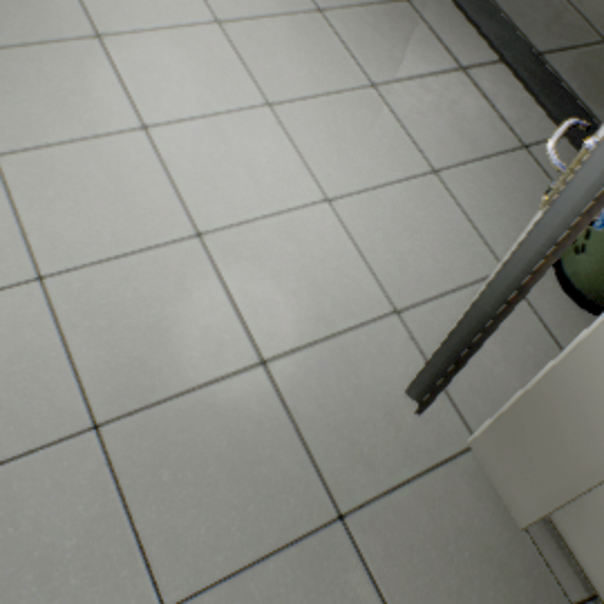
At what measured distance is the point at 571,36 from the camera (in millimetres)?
3516

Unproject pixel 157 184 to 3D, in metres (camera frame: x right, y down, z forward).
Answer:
(-0.49, -0.41, 2.47)

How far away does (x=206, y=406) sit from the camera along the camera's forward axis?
2.11 m

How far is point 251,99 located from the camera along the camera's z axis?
9.12 feet

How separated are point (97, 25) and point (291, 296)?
1.39 metres

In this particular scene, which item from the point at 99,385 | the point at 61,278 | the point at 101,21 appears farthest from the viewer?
the point at 101,21

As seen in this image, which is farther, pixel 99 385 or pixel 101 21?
pixel 101 21

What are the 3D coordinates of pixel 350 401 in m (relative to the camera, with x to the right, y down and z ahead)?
(0.15, 0.29, 2.21)

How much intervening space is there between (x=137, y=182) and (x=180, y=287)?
0.44 meters

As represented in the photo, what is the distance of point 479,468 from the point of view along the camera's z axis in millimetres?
2182

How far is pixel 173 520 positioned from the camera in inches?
76.3

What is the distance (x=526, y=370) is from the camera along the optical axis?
240cm

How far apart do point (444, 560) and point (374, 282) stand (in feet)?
2.95

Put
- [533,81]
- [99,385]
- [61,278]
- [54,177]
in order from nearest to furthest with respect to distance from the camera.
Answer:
[99,385] → [61,278] → [54,177] → [533,81]

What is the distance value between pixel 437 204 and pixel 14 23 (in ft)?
5.72

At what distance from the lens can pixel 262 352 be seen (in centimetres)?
223

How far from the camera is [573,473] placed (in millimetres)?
1822

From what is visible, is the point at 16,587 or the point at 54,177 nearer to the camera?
the point at 16,587

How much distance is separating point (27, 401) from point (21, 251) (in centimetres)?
49

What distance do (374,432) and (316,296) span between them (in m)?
0.49

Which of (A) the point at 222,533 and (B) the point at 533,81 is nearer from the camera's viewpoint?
(A) the point at 222,533

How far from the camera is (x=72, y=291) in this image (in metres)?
2.21

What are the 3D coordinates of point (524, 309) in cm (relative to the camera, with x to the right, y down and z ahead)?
(81, 2, 253)
